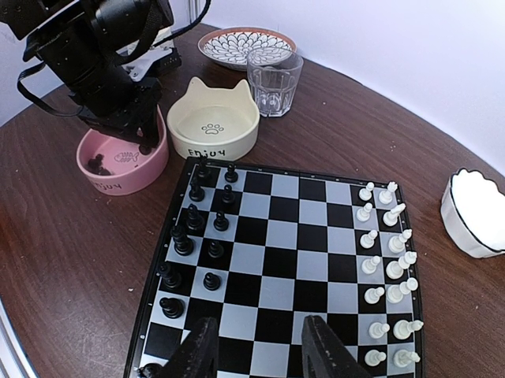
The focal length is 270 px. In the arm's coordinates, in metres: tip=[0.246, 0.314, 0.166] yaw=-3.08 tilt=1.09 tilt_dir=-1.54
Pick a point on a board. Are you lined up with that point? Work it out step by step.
Board: at (288, 267)
Spot straight below the gripper: (253, 351)
Offset right in the image: about 0.035 m
Offset up in the image: about 0.082 m
Image right, in the arm's axes = (cos(yaw), sin(yaw)) = (cos(-3.08), sin(-3.08)) = (-0.998, -0.062)
Image up, in the arm's axes = (-sin(yaw), cos(yaw)) = (0.062, -0.998)
Move = offset right * image right + offset up * image up = 0.035 * (-0.998, -0.062) + 0.082 * (0.062, -0.998) = (-0.030, -0.084) m
Target = tip + move = (0.246, 0.314) + (-0.030, -0.084) = (0.216, 0.230) m
Length of the move = sqrt((-0.030)^2 + (-0.084)^2) = 0.089 m
Lined up (within 0.02 m)? 0.089 >= 0.02, so no
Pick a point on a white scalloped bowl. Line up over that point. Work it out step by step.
White scalloped bowl: at (472, 210)
Spot straight below the gripper: (253, 351)
Offset right in the image: about 0.332 m
Offset up in the image: about 0.152 m
Image right, in the arm's axes = (cos(yaw), sin(yaw)) = (cos(-3.08), sin(-3.08)) = (-0.998, -0.062)
Image up, in the arm's axes = (-sin(yaw), cos(yaw)) = (0.062, -0.998)
Move = offset right * image right + offset up * image up = 0.332 * (-0.998, -0.062) + 0.152 * (0.062, -0.998) = (-0.322, -0.172) m
Target = tip + move = (0.246, 0.314) + (-0.322, -0.172) = (-0.076, 0.142) m
Length of the move = sqrt((-0.322)^2 + (-0.172)^2) = 0.365 m
Lined up before moving (within 0.02 m)? 0.365 >= 0.02, so no
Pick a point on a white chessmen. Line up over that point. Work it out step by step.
White chessmen: at (397, 291)
Spot straight below the gripper: (253, 351)
Offset right in the image: about 0.144 m
Offset up in the image: about 0.045 m
Image right, in the arm's axes = (cos(yaw), sin(yaw)) = (cos(-3.08), sin(-3.08)) = (-0.998, -0.062)
Image up, in the arm's axes = (-sin(yaw), cos(yaw)) = (0.062, -0.998)
Move = offset right * image right + offset up * image up = 0.144 * (-0.998, -0.062) + 0.045 * (0.062, -0.998) = (-0.141, -0.054) m
Target = tip + move = (0.246, 0.314) + (-0.141, -0.054) = (0.105, 0.260) m
Length of the move = sqrt((-0.141)^2 + (-0.054)^2) = 0.151 m
Lined up before moving (within 0.02 m)? 0.151 >= 0.02, so no
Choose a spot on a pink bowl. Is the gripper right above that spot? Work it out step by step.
Pink bowl: at (134, 169)
Spot straight below the gripper: (253, 351)
Offset right in the image: about -0.140 m
Offset up in the image: about 0.185 m
Image right, in the arm's axes = (cos(yaw), sin(yaw)) = (cos(-3.08), sin(-3.08)) = (-0.998, -0.062)
Image up, in the arm's axes = (-sin(yaw), cos(yaw)) = (0.062, -0.998)
Move = offset right * image right + offset up * image up = -0.140 * (-0.998, -0.062) + 0.185 * (0.062, -0.998) = (0.151, -0.176) m
Target = tip + move = (0.246, 0.314) + (0.151, -0.176) = (0.397, 0.138) m
Length of the move = sqrt(0.151^2 + (-0.176)^2) = 0.232 m
Lined up (within 0.02 m)? 0.232 >= 0.02, so no
